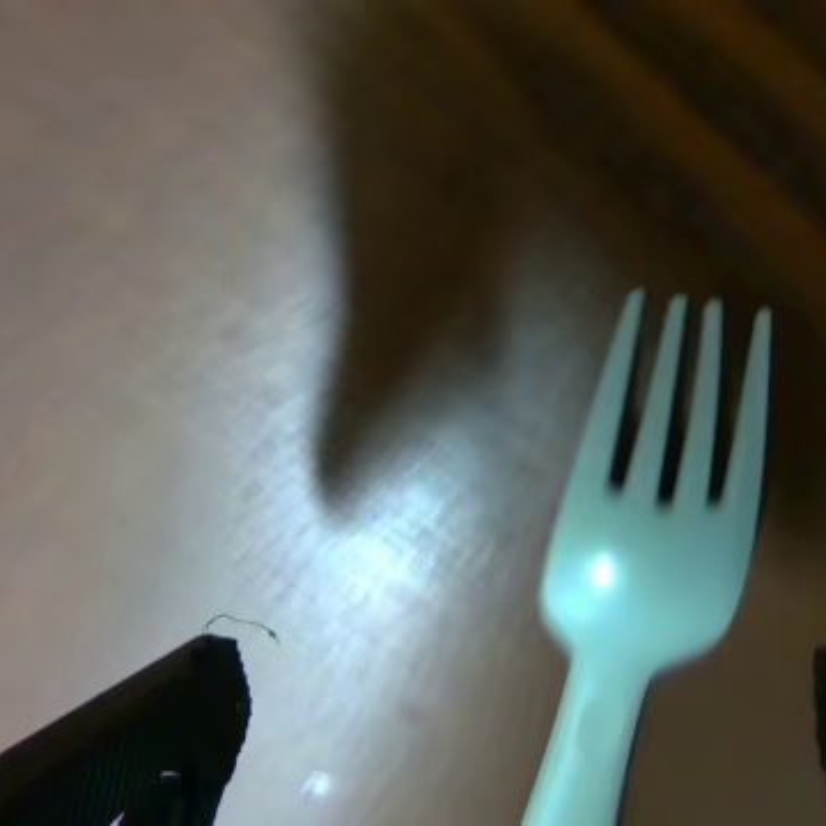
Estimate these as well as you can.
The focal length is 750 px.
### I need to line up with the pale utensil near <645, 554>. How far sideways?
Close to 0.7 in to the right.

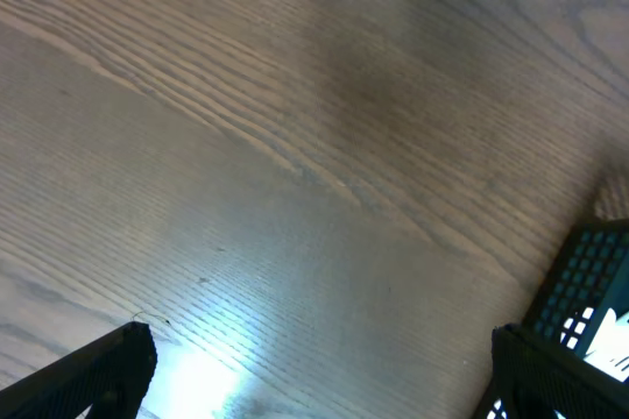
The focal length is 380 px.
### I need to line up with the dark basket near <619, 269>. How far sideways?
Close to 8.3 in to the right.

